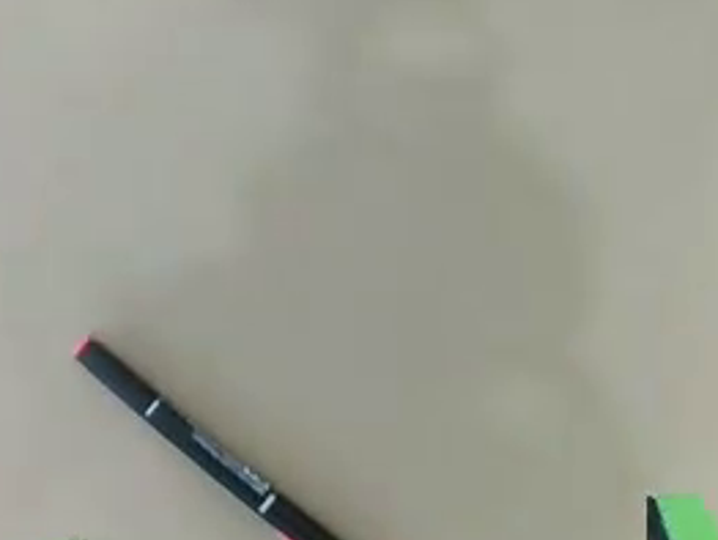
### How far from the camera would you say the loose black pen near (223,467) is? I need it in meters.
0.344 m

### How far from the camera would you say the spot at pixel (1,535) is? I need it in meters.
0.363 m

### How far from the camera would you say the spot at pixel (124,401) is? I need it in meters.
0.351 m

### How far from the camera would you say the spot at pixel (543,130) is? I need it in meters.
0.330 m

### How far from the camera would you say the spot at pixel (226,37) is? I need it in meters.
0.331 m

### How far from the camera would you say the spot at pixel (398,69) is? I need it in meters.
0.330 m

